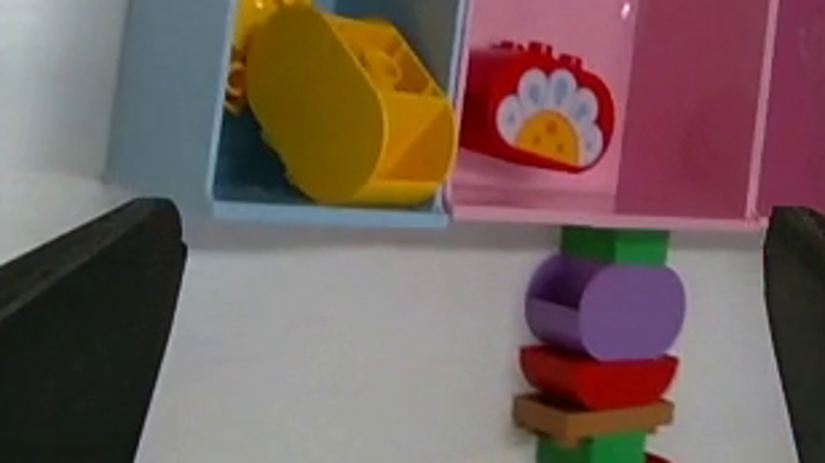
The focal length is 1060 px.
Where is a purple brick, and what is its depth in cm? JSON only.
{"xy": [587, 306], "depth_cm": 40.7}
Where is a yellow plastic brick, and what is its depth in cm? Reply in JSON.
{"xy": [354, 113], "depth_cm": 28.6}
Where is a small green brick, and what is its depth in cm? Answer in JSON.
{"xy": [612, 458], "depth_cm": 42.0}
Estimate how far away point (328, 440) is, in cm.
37.0
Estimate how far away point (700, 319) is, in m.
0.50
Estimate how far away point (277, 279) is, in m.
0.35
